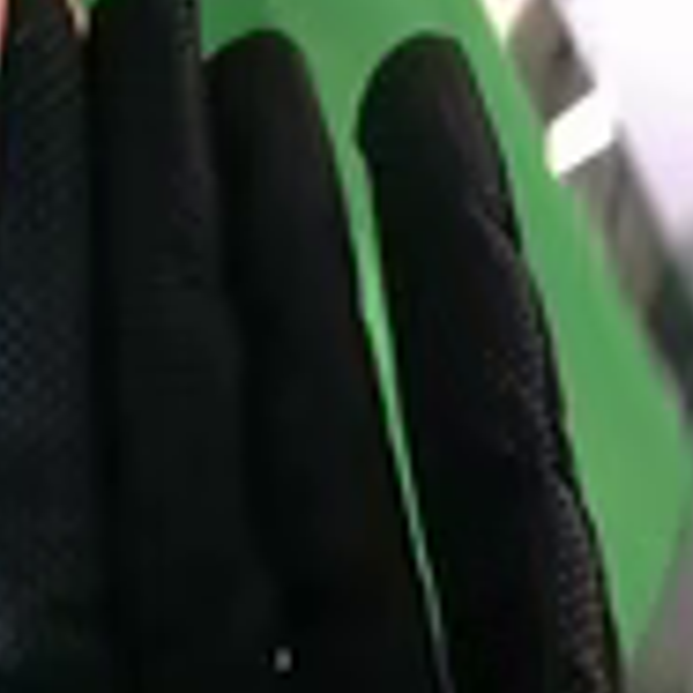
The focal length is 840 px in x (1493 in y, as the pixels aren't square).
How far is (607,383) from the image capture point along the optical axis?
146.9 centimetres

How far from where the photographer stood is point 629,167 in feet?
10.787

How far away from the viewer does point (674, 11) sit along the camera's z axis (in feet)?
9.727

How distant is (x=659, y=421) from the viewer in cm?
151.0

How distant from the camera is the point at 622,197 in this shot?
3.293 m

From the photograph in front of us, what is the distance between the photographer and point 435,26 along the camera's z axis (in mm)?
1420

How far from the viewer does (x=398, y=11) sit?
1389 millimetres
